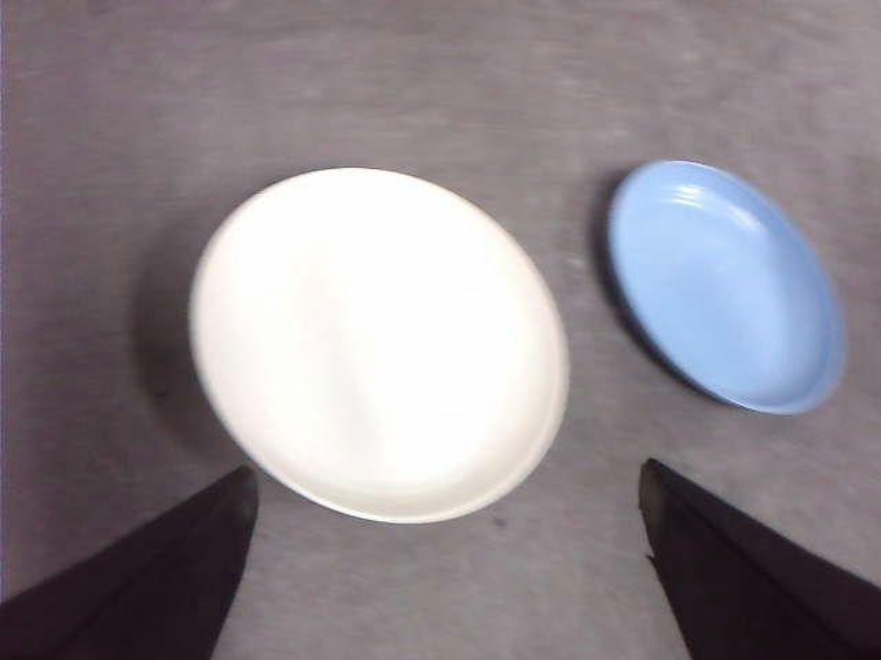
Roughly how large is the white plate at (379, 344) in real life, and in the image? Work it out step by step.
Real size ≈ 20.7 cm
Edge pixels: (206, 246), (550, 443)
Size in pixels = √((550 − 206)² + (443 − 246)²) = 396 px
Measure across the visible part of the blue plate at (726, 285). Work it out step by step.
Real size ≈ 20.7 cm
Edge pixels: (619, 184), (828, 392)
Size in pixels = √((828 − 619)² + (392 − 184)²) = 295 px
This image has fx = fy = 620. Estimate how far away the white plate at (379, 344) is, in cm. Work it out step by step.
Distance = focal length × real size / size in pixels = 620 × 20.7 / 396 = 32.4 cm
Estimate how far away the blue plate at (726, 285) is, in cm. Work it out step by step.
Distance = focal length × real size / size in pixels = 620 × 20.7 / 295 = 43.5 cm
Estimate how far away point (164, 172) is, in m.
0.349
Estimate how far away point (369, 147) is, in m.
0.411
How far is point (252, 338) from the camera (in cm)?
32.6
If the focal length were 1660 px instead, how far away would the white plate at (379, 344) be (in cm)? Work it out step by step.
Distance = focal length × real size / size in pixels = 1660 × 20.7 / 396 = 86.8 cm
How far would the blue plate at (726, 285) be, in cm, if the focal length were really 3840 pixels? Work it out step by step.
Distance = focal length × real size / size in pixels = 3840 × 20.7 / 295 = 269.5 cm
